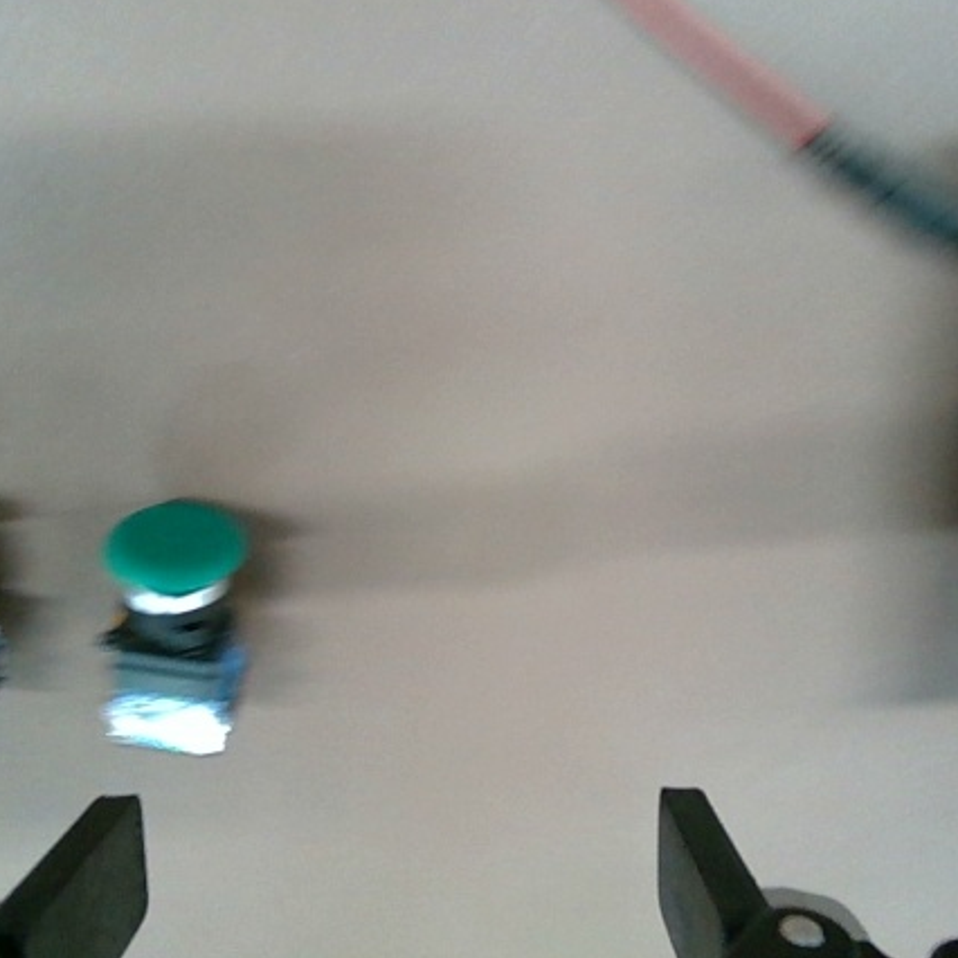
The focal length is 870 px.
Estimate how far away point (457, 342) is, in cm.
24.4
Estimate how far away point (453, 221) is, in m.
0.228
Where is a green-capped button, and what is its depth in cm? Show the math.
Location: (172, 549)
Edge pixels: (111, 569), (239, 526)
Span in pixels = √((239 − 111)² + (569 − 526)²) = 135 px
Physical span ≈ 3.8 cm
Distance from the camera = focal length × physical span / span in pixels = 870 × 3.8 / 135 = 24.5 cm
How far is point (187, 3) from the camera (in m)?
0.205
